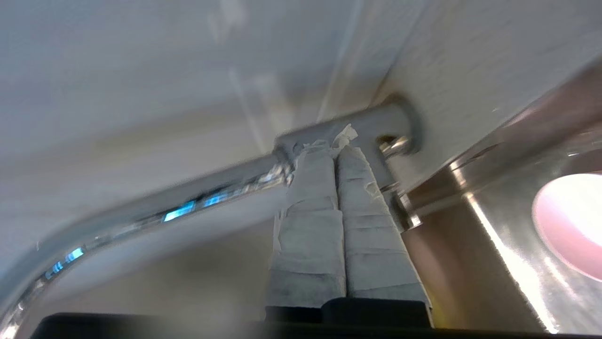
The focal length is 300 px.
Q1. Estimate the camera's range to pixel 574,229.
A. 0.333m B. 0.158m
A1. A.

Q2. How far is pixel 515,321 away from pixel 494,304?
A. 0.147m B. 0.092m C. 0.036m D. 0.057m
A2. C.

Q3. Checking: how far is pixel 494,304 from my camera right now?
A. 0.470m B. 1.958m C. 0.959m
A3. A.

